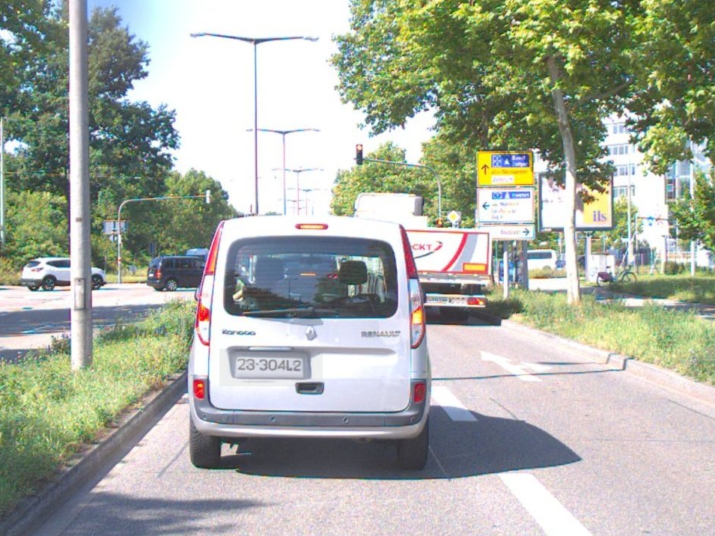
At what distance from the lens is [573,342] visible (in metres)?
21.4

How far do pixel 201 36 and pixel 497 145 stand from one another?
1348 centimetres

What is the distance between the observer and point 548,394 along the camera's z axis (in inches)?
565

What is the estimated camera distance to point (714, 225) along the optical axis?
41542 mm

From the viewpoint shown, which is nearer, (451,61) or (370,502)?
(370,502)

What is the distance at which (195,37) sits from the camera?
49631 mm

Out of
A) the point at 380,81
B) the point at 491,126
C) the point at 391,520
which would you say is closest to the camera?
the point at 391,520

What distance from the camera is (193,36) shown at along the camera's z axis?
163 ft

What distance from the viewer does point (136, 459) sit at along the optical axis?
9.10m

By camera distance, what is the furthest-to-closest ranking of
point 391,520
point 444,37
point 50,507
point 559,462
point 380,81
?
1. point 380,81
2. point 444,37
3. point 559,462
4. point 391,520
5. point 50,507

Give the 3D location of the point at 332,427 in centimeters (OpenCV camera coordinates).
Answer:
(-17, 101, 797)

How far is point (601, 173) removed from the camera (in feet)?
145

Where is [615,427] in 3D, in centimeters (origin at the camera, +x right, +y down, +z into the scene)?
(243, 143, 1147)

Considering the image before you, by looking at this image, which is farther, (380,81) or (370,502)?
(380,81)

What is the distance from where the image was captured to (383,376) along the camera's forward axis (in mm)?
8092

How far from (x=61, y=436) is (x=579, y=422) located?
535 centimetres

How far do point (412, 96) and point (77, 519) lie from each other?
119 feet

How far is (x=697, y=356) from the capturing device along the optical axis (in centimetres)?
1461

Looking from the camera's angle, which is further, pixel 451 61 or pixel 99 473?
pixel 451 61

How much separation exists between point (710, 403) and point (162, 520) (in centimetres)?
825

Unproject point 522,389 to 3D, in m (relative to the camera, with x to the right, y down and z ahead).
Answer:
(1.99, 1.39, 14.60)

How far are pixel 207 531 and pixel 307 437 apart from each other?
0.87 meters

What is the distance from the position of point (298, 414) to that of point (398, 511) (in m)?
0.98
